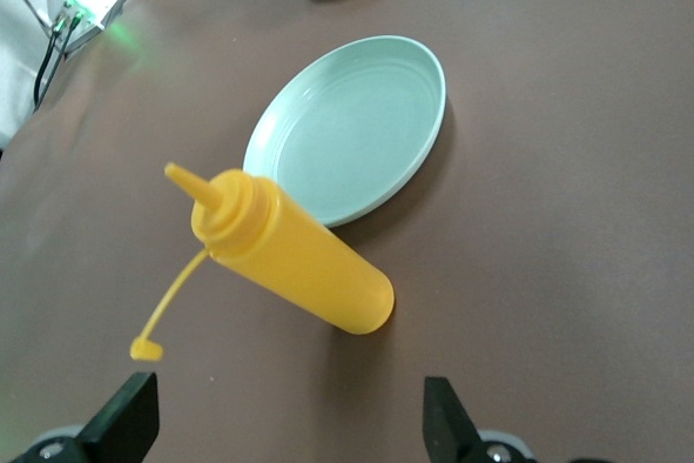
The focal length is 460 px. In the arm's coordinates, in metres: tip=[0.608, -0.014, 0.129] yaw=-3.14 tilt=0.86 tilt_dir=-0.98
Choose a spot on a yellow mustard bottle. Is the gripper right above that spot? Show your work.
Yellow mustard bottle: at (298, 263)
Spot straight below the gripper: (430, 428)
Gap right in the picture ≈ -0.023 m
Gap up in the picture ≈ 0.070 m
Picture right, in the arm's axes = (cos(yaw), sin(yaw)) = (cos(-3.14), sin(-3.14)) = (-1.000, -0.002)
Picture up, in the arm's axes = (-sin(yaw), cos(yaw)) = (0.002, -1.000)
Move = gap right * picture right + gap up * picture up = -0.023 * (-1.000, -0.002) + 0.070 * (0.002, -1.000) = (0.023, -0.070) m
Target = tip + move = (0.608, -0.014) + (0.023, -0.070) = (0.631, -0.084) m
Length of the move = sqrt(0.023^2 + (-0.070)^2) = 0.074 m
Lined up (within 0.02 m)? 0.074 >= 0.02, so no
